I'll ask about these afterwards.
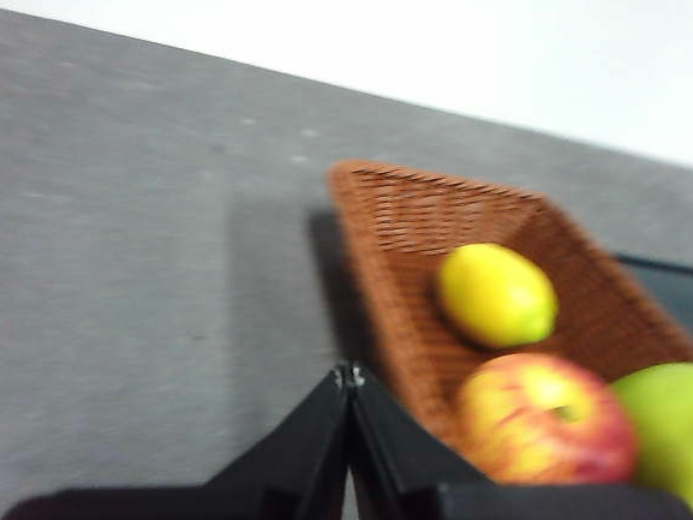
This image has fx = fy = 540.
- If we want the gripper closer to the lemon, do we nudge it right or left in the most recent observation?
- right
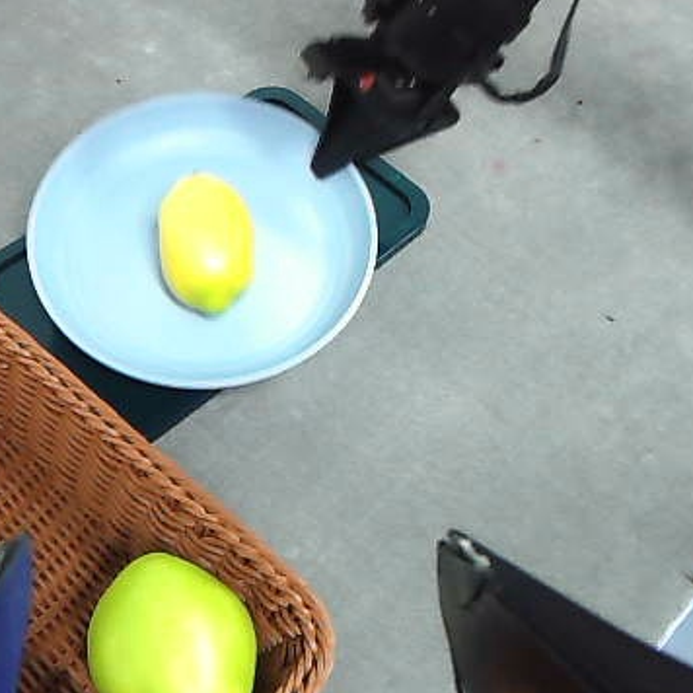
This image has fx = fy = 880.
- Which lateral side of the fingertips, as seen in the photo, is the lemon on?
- left
